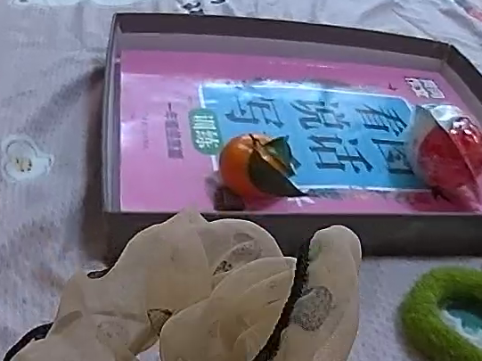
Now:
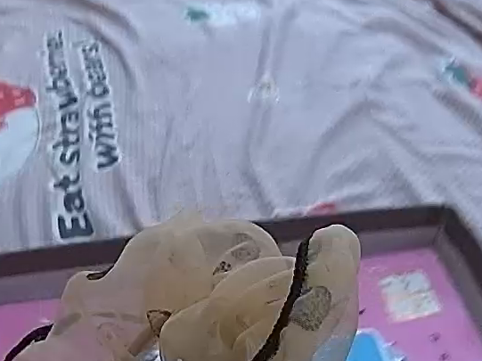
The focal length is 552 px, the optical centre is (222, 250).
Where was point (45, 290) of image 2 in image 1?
[187, 45]
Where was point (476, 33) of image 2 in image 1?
out of view
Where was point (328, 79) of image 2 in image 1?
out of view
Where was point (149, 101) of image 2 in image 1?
out of view
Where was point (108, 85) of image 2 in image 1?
out of view
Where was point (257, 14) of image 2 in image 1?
out of view
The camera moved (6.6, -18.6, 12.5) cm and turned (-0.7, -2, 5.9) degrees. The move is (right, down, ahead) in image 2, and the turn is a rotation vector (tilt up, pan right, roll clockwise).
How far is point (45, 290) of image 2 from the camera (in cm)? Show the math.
Match in image 1: (187, 45)
Lens distortion: too large to triangulate
Depth by eye ≈ 29.0 cm
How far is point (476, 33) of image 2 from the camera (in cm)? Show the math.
Match in image 1: out of view, so can't triangulate
Depth by eye ≈ 52.1 cm
